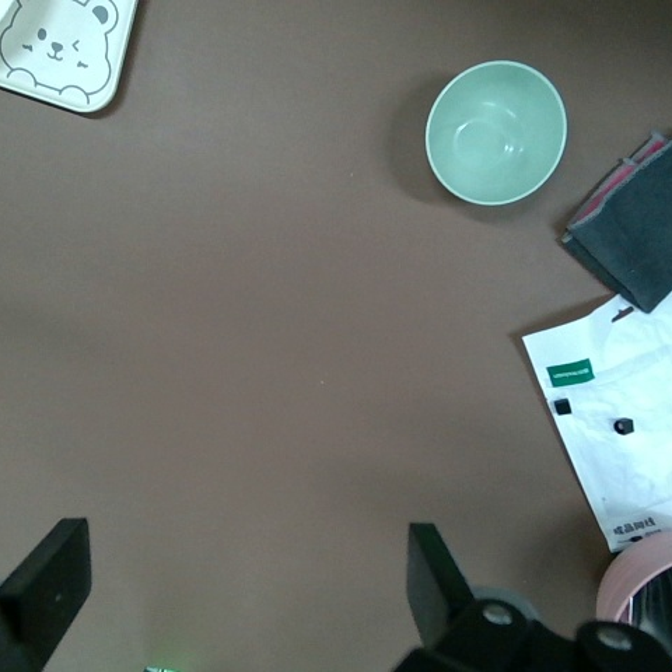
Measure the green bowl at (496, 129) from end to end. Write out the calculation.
Real size ≈ 12.1 cm
Edge pixels: (448, 85), (544, 181)
Apparent size = √((544 − 448)² + (181 − 85)²) = 136 px
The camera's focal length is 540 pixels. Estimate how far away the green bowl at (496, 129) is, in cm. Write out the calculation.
Distance = focal length × real size / apparent size = 540 × 12.1 / 136 = 48.0 cm
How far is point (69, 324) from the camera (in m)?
0.589
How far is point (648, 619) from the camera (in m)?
0.540
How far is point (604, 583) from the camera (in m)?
0.558
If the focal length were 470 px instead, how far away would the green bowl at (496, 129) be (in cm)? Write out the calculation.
Distance = focal length × real size / apparent size = 470 × 12.1 / 136 = 41.8 cm
